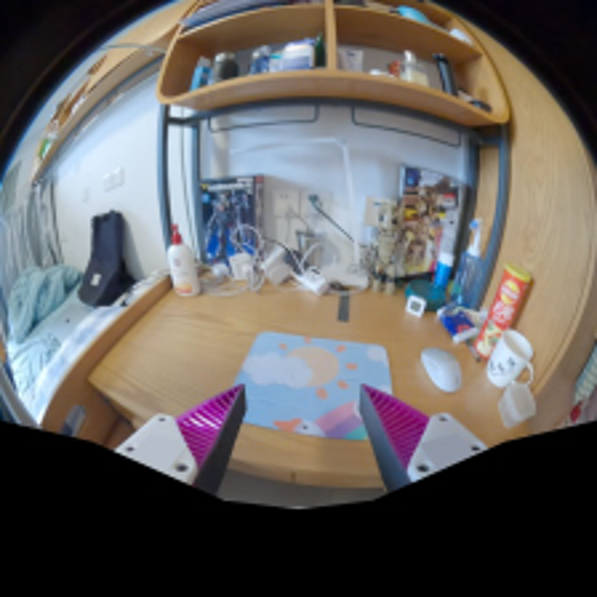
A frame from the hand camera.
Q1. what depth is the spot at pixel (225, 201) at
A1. 0.658 m

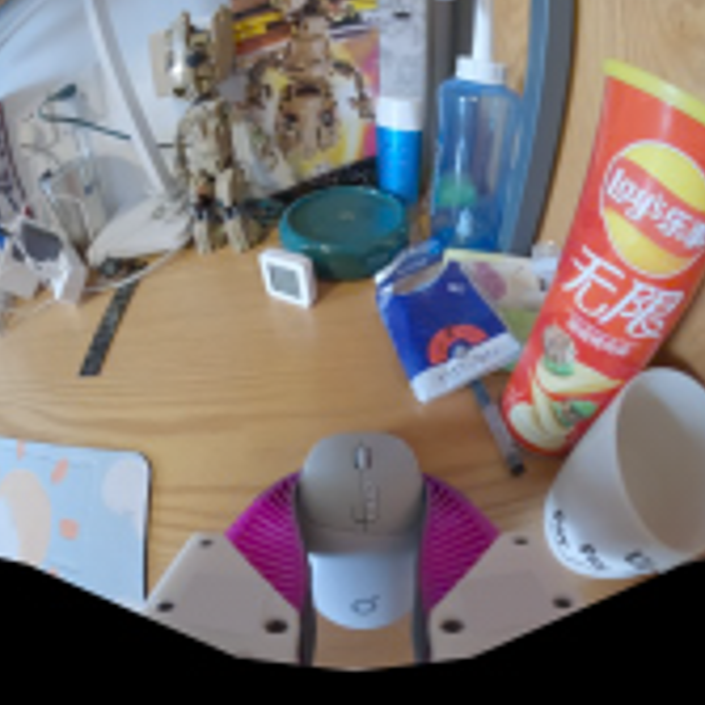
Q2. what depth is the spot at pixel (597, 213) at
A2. 0.117 m

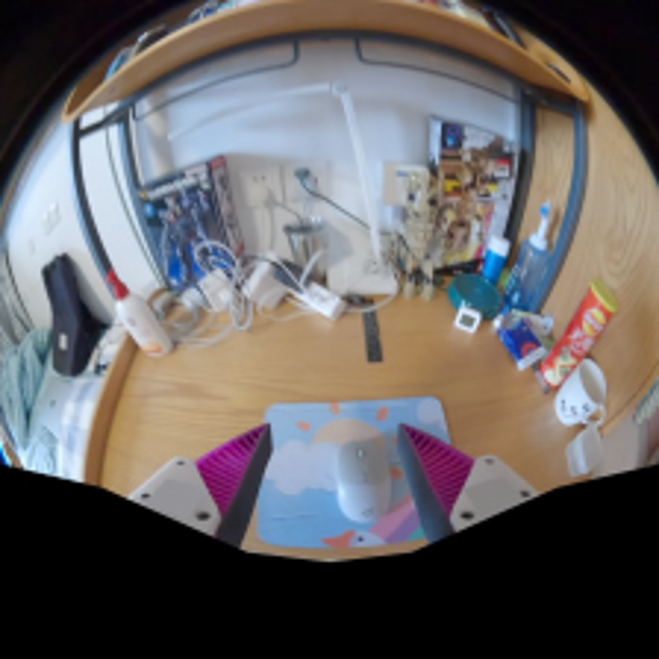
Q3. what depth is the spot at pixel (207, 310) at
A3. 0.569 m

